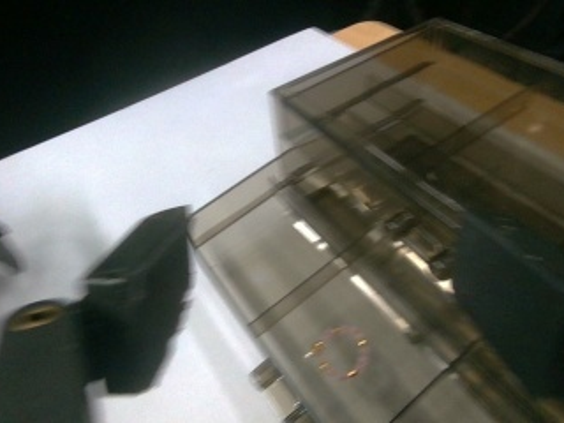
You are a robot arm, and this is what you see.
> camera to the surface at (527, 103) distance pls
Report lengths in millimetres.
About 226 mm.
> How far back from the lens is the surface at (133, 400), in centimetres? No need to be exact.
About 22 cm.
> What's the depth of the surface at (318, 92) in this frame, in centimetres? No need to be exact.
About 23 cm.
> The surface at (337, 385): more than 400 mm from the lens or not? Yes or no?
No.
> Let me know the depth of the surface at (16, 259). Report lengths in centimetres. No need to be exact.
About 20 cm.
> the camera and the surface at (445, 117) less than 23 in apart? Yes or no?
Yes.
